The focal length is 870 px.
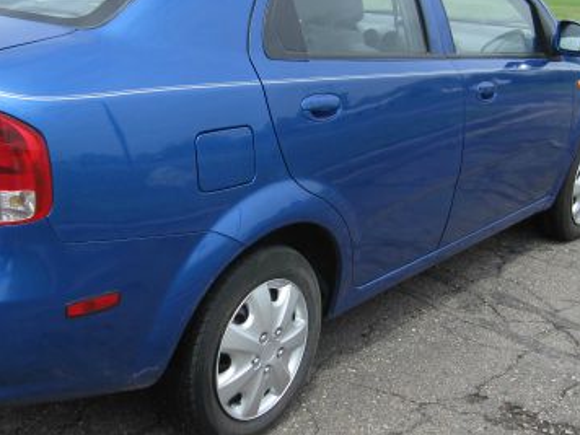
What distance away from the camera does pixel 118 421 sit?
110 inches

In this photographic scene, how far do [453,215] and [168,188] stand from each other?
170 centimetres

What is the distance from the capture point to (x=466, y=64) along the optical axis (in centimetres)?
351

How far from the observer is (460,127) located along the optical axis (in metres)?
3.43

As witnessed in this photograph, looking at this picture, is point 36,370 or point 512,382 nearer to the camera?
point 36,370

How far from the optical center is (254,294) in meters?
2.59

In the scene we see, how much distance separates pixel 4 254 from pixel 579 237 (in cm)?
384

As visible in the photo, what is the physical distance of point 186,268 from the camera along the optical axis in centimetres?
230

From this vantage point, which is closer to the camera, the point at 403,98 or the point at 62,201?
the point at 62,201

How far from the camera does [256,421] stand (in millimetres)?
2731

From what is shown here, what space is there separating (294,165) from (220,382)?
2.20ft

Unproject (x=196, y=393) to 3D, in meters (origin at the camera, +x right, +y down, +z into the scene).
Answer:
(-0.27, 0.50, 2.49)

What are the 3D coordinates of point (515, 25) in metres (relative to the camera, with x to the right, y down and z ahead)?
(1.04, -0.89, 4.14)

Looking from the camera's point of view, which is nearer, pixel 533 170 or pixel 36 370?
pixel 36 370

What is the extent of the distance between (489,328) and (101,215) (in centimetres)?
219

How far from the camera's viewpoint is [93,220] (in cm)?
206

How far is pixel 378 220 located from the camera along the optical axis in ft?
10.1

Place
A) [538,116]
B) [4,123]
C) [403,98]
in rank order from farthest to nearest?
[538,116], [403,98], [4,123]

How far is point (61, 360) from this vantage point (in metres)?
2.15

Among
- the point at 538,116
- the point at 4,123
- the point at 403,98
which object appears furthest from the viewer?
the point at 538,116

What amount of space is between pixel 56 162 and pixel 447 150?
179cm

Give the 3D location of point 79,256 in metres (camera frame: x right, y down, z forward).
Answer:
(-0.50, 0.09, 2.06)

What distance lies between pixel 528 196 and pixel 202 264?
2390 mm
